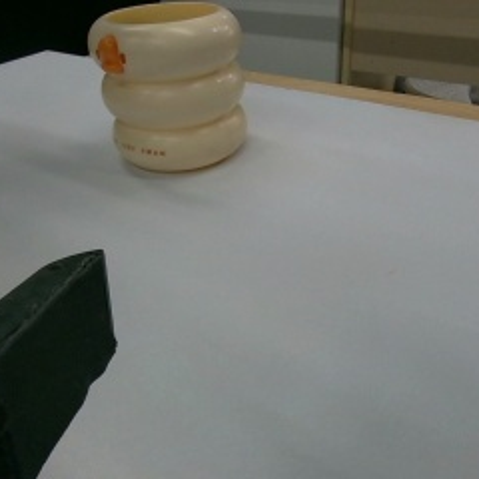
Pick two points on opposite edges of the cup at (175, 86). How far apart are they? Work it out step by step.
True span ≈ 9.7 cm
Opposite edges: (102, 93), (243, 81)
Span in the image = √((243 - 102)² + (93 - 81)²) = 142 px
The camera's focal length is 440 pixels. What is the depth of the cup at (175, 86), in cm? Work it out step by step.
Depth = focal length · true span / span in the image = 440 · 9.7 / 142 = 30.1 cm
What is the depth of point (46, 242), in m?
0.256
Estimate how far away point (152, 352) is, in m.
0.189
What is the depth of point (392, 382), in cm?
17.3
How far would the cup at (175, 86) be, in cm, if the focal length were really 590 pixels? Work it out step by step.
Depth = focal length · true span / span in the image = 590 · 9.7 / 142 = 40.3 cm
